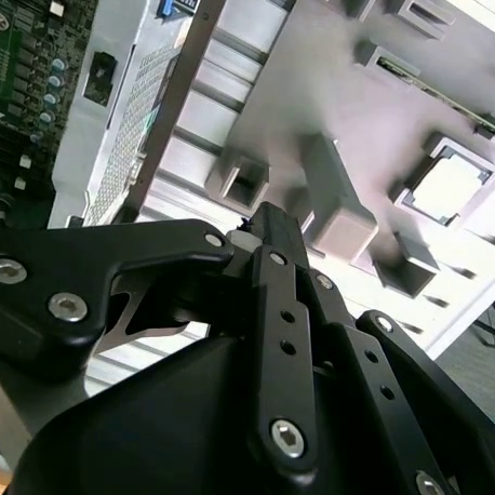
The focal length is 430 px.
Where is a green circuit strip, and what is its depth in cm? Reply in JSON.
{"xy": [384, 62], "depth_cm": 28.9}
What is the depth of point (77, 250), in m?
0.086
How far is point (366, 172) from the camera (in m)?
0.355
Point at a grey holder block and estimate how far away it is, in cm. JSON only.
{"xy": [410, 276], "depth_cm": 38.5}
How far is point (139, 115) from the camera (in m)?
0.251
